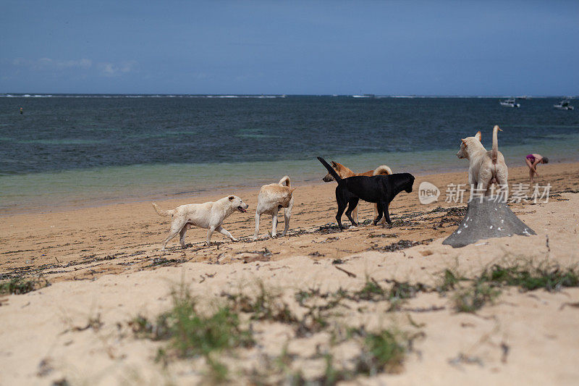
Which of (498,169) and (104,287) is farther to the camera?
(498,169)

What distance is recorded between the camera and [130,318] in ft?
13.9

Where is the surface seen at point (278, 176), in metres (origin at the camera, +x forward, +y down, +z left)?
(21.06, -0.76, 0.51)

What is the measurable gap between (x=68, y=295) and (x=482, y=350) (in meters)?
4.35

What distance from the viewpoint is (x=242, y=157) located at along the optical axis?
27.6m

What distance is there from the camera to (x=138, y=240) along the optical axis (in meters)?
10.8

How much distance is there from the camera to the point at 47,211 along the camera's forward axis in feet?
49.3

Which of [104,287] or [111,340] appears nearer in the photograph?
[111,340]

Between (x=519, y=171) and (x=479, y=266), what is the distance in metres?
17.5

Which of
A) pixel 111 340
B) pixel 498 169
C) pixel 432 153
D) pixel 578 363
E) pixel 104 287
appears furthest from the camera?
pixel 432 153

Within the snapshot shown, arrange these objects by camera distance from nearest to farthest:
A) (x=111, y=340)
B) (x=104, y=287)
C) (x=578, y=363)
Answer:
(x=578, y=363) < (x=111, y=340) < (x=104, y=287)

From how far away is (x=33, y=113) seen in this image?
2864 inches

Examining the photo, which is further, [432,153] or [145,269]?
[432,153]

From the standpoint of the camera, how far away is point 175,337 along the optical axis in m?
3.60

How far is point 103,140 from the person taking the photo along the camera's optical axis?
1406 inches

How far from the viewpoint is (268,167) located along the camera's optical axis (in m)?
23.8

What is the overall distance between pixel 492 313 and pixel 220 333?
7.23 ft

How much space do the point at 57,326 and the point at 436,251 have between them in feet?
14.0

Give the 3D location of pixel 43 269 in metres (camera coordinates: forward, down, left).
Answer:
(8.12, 1.35, 4.35)

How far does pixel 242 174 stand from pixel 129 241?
449 inches

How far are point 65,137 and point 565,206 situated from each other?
1477 inches

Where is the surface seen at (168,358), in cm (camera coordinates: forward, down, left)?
(336, 121, 89)

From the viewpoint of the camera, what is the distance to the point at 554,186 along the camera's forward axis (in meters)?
14.7
